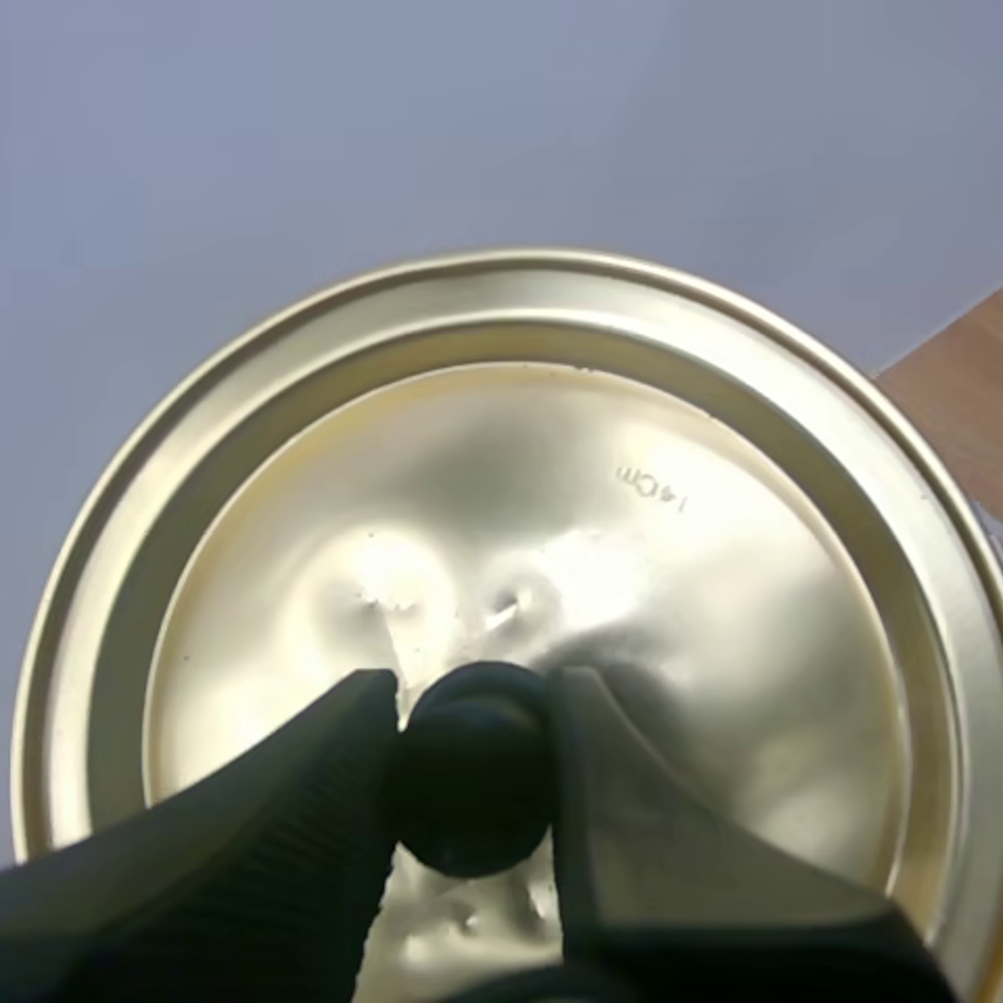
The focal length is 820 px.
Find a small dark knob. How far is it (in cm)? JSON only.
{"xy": [473, 763], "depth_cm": 11.4}
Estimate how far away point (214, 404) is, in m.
0.149
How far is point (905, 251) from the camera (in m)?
0.449
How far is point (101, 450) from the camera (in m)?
0.285
